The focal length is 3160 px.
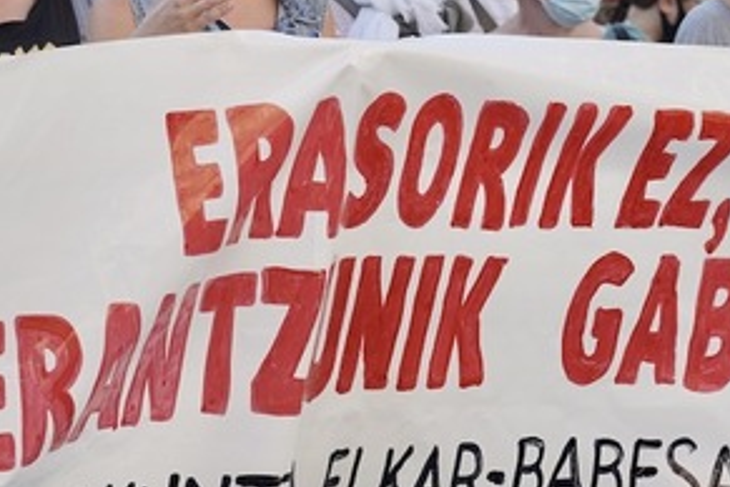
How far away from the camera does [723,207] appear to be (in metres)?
5.83

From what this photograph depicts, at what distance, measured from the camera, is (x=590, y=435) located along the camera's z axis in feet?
18.6

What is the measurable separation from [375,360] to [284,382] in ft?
0.66

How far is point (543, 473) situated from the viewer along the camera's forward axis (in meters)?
5.63

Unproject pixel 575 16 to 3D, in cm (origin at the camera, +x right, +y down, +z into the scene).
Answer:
(47, -51, 705)

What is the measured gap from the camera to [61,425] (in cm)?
520

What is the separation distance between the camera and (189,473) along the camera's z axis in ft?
17.4

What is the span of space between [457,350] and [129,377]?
643 mm

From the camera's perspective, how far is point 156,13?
5629 millimetres

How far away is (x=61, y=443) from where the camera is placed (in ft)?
17.0

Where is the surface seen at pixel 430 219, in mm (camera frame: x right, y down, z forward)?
(115, -42, 5591)

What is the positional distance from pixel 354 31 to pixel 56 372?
75.9 inches

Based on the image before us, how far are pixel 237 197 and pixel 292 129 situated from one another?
0.52 ft

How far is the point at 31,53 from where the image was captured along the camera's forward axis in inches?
206

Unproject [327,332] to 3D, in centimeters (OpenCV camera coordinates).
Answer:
(-7, 15, 546)

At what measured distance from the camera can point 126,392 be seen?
5260mm

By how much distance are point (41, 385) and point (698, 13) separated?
2.22 meters

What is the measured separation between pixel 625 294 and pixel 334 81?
683 millimetres
